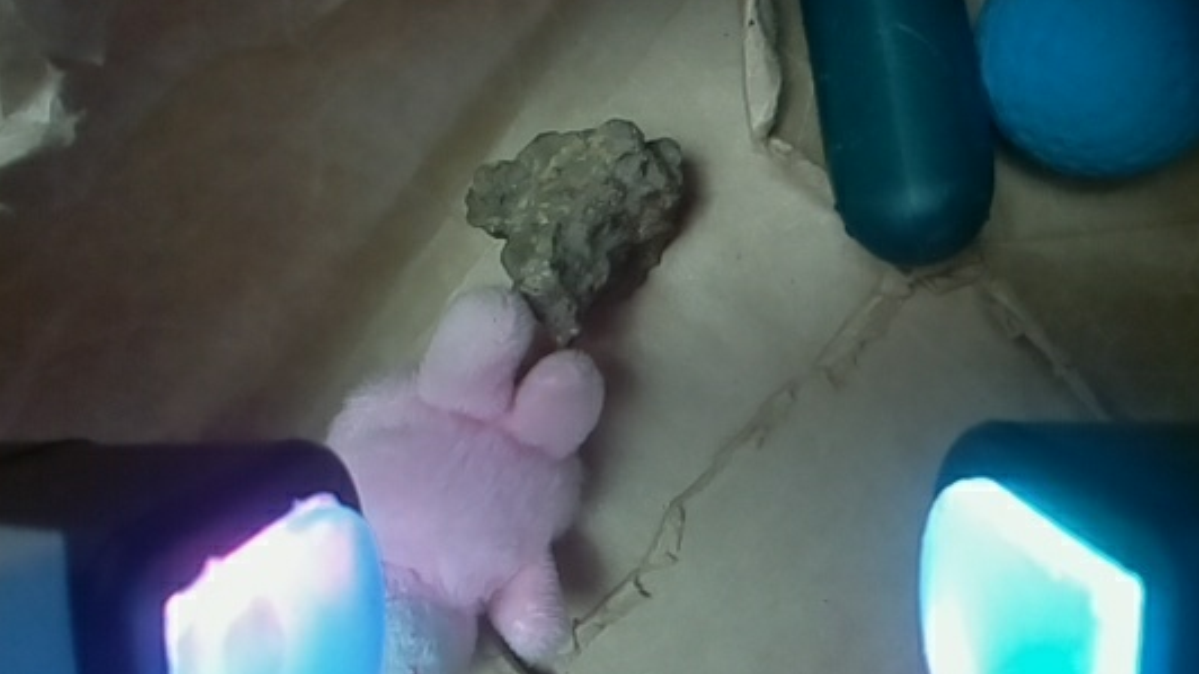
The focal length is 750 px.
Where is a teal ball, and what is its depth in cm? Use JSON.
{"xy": [1112, 28], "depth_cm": 10.3}
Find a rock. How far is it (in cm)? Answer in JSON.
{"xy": [587, 208], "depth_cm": 11.9}
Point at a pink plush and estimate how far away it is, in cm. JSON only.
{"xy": [456, 447], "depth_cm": 11.5}
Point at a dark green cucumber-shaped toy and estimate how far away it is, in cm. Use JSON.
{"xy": [886, 28], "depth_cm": 11.5}
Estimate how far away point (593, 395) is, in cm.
12.0
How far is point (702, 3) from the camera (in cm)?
14.8
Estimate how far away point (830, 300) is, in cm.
13.7
